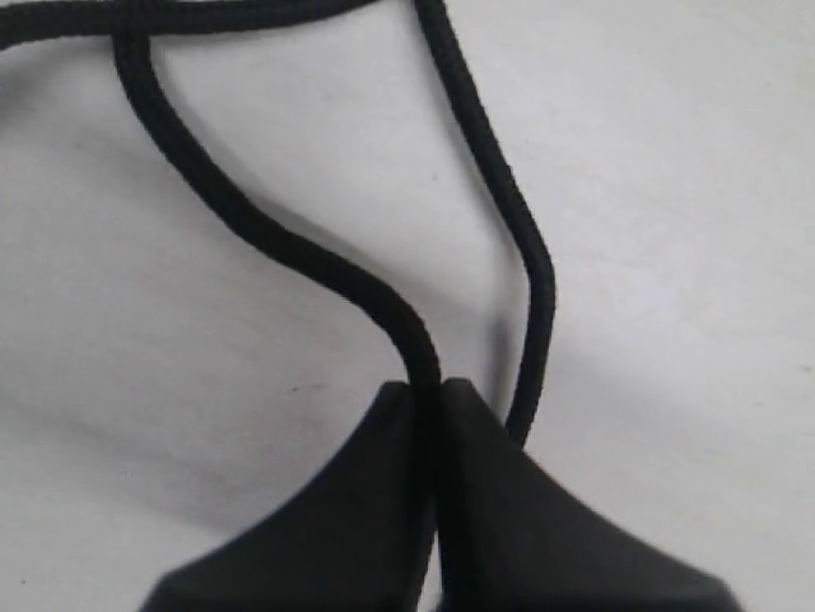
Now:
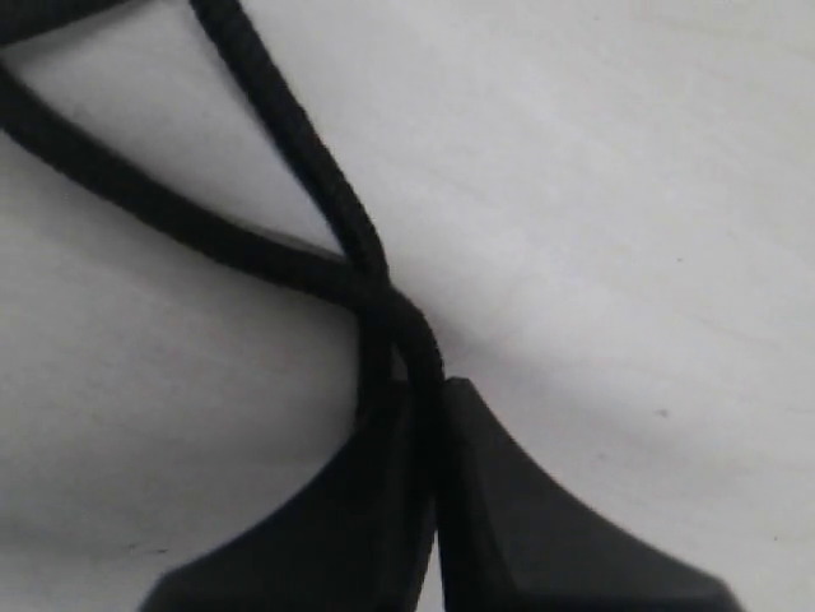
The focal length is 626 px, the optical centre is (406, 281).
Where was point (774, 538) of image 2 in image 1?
out of view
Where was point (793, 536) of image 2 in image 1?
out of view
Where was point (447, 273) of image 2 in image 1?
[641, 269]
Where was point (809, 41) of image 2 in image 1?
out of view
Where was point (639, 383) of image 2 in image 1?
[779, 345]
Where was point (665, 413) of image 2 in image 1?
[799, 368]
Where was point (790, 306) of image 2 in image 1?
out of view
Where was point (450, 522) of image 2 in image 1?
on the gripper
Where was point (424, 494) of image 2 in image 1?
on the gripper
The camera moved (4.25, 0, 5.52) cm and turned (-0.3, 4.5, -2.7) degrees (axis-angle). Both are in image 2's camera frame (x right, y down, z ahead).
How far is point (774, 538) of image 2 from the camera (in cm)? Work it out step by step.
Same point in image 1: out of view, so can't triangulate
Depth ≈ 16.5 cm
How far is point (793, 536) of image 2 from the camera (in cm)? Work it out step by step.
Same point in image 1: out of view, so can't triangulate
Depth ≈ 16.6 cm
